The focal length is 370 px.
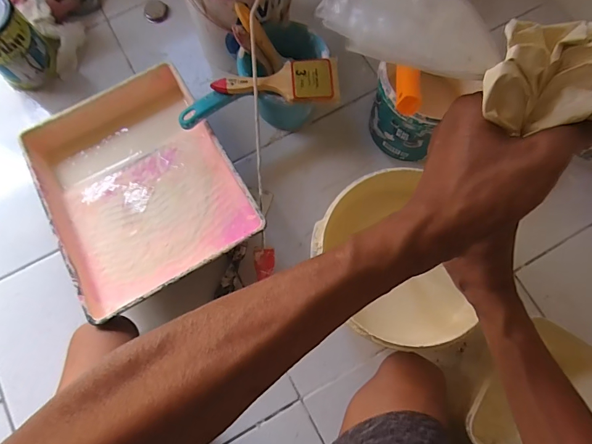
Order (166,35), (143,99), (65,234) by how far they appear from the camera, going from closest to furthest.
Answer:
(65,234) < (143,99) < (166,35)

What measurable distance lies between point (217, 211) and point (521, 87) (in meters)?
0.466

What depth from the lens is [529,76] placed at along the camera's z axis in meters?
0.173

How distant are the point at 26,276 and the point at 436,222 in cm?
70.5

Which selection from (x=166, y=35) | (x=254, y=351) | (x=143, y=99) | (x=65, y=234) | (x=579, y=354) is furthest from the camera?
(x=166, y=35)

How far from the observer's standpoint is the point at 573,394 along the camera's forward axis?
0.834 feet

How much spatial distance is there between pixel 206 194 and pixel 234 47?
26.5 centimetres

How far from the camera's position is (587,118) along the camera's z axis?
0.181m

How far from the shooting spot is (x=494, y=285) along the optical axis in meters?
0.293

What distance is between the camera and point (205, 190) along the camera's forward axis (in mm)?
595

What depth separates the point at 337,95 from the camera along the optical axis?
1.805 ft

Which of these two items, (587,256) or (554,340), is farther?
(587,256)

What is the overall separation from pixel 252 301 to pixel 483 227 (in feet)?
0.396

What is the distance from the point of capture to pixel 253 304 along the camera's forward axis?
18.1 cm

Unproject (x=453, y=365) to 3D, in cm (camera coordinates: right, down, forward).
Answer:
(24.5, 22.3, 57.0)

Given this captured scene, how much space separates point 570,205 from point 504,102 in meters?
0.580

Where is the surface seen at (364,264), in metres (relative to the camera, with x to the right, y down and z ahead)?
(0.034, 0.021, 0.179)

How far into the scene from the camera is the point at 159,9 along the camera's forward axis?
2.458ft

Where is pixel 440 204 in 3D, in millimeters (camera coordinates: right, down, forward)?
(73, -9, 185)

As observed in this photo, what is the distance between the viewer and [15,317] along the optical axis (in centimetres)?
62.2

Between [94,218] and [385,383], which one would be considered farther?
[94,218]

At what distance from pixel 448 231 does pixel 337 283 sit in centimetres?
6.2
